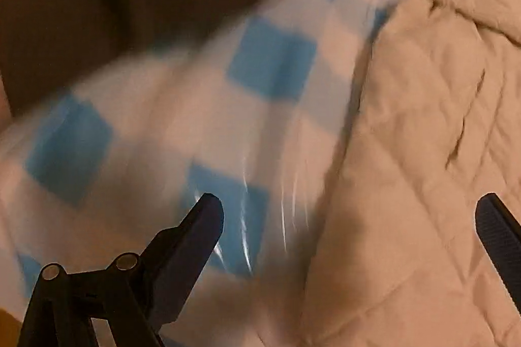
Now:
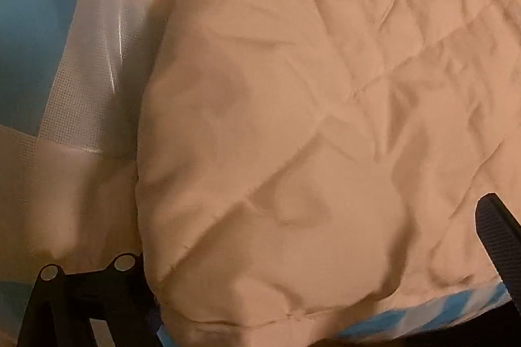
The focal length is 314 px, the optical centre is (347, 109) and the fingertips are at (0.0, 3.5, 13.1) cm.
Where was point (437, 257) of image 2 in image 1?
[508, 338]
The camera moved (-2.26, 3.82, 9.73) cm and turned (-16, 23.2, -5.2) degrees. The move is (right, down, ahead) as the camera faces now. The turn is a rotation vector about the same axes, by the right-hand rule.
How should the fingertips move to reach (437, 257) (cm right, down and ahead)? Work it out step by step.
Match in image 1: (508, 338)
Lens distortion: too large to triangulate
Depth by eye ≈ 17.2 cm
Right of the camera ≈ 5.5 cm
Down from the camera ≈ 9.1 cm
From the fingertips = (right, down, depth) - fingertips = (5.5, 9.1, 17.2) - (0.0, 3.5, 13.1) = (5.5, 5.6, 4.1) cm
Would the fingertips close on that exact spot? no
